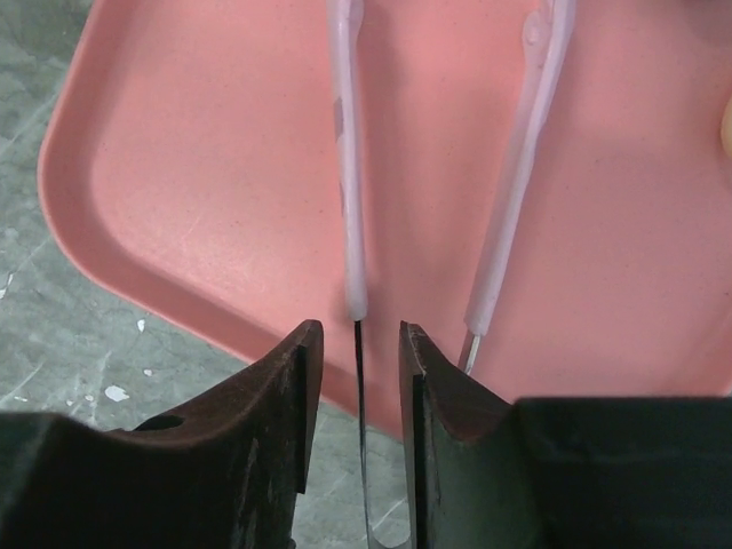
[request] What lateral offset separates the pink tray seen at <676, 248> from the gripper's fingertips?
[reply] right by 9.9 cm
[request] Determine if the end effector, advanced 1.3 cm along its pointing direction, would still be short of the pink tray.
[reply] yes
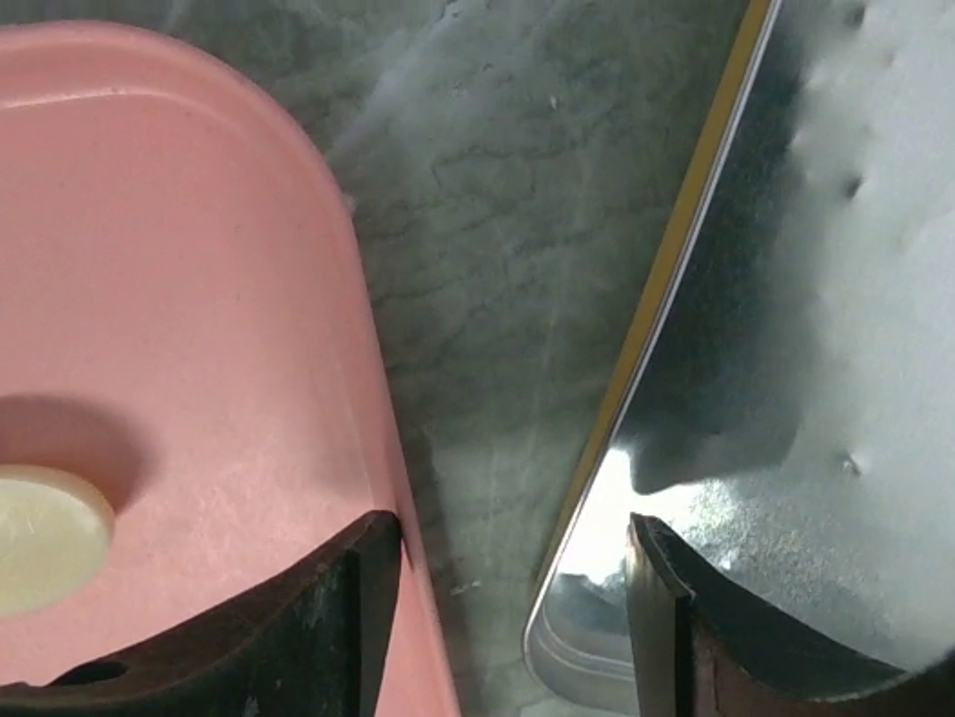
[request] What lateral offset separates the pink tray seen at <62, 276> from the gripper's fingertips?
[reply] left by 7.5 cm
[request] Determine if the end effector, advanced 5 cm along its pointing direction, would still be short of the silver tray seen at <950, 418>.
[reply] no
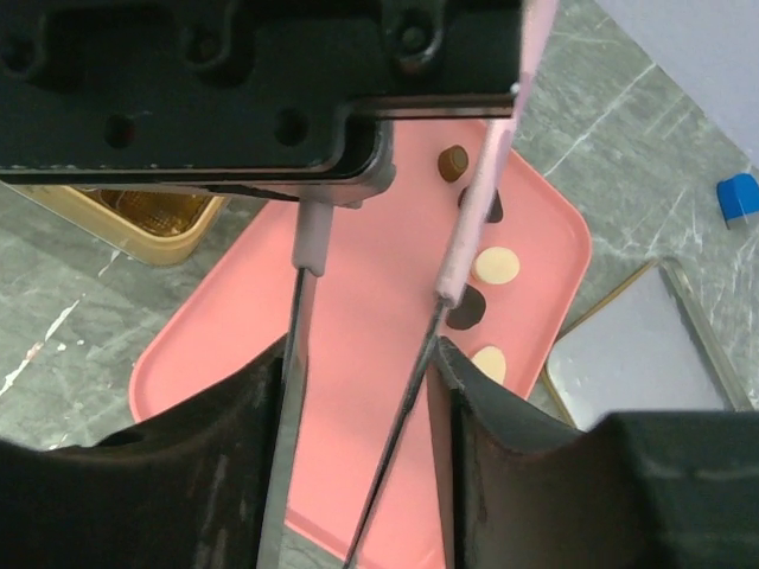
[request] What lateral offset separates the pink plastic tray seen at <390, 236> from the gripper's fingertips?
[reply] right by 0.7 cm
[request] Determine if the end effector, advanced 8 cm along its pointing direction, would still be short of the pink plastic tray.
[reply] yes
